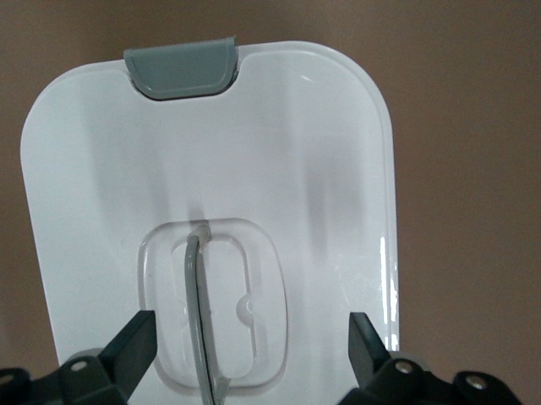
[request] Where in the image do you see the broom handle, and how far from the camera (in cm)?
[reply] not in view
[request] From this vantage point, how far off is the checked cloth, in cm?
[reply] no checked cloth in view
